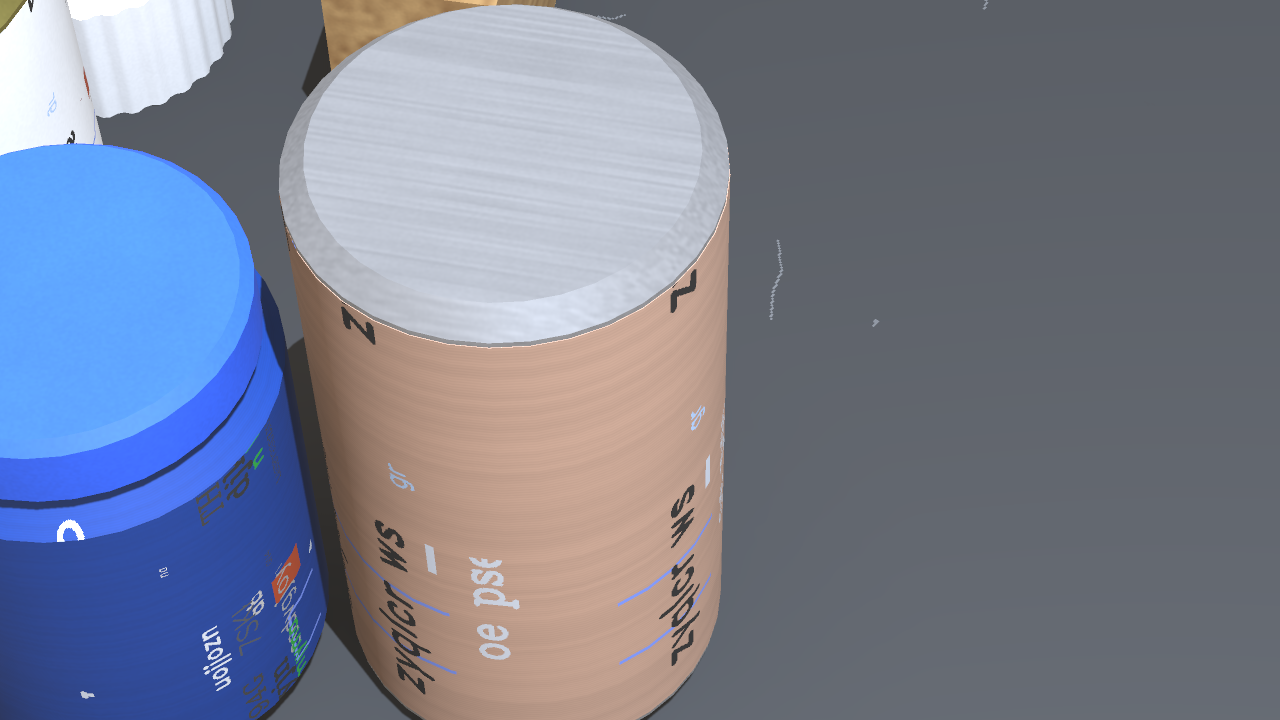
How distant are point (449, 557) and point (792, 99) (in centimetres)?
17.6

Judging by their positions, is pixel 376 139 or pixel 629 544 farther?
pixel 629 544

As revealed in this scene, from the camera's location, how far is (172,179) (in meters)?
0.43

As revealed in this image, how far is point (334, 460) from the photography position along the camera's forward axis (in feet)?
1.42

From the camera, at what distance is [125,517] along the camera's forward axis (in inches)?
16.37

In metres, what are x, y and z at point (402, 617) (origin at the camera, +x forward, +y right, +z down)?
(0.451, -0.039, 0.042)

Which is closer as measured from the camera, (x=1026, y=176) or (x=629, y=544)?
(x=629, y=544)

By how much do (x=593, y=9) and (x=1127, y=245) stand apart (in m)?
0.13

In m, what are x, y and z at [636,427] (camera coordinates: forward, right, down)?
(0.408, -0.001, 0.010)

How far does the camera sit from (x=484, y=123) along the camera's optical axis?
402mm

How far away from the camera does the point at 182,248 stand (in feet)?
1.39

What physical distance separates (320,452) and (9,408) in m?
0.12

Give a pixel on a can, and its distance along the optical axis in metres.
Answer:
[518,357], 0.385 metres

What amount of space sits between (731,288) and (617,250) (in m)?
0.15

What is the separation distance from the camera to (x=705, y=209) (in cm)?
39.4

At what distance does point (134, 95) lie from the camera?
1.856ft

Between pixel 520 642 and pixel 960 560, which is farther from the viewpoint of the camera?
pixel 960 560

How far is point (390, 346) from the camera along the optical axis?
38.9cm
